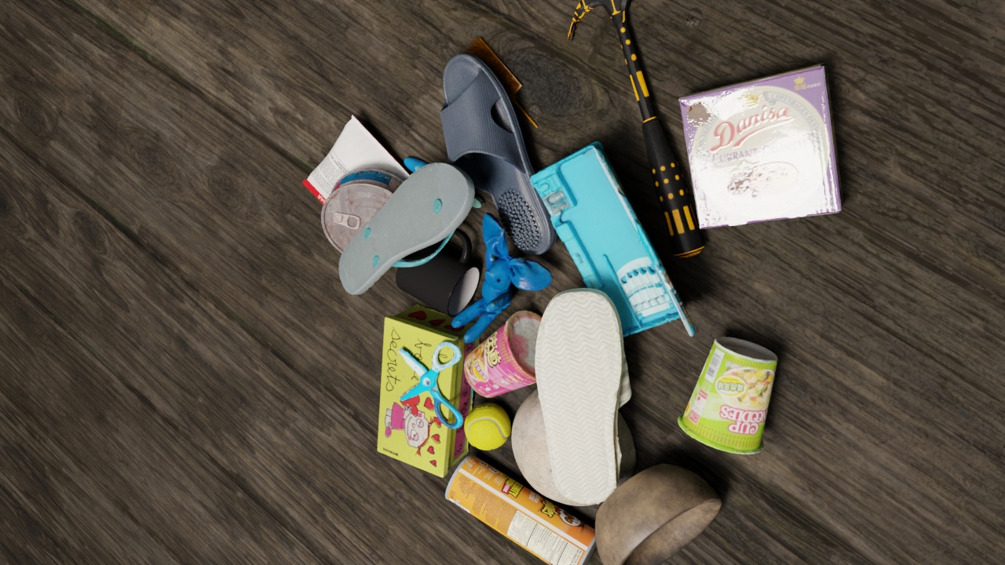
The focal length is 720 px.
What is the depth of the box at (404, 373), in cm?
104.0
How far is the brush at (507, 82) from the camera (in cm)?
89.1
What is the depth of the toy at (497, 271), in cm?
92.7
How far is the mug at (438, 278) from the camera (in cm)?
97.3
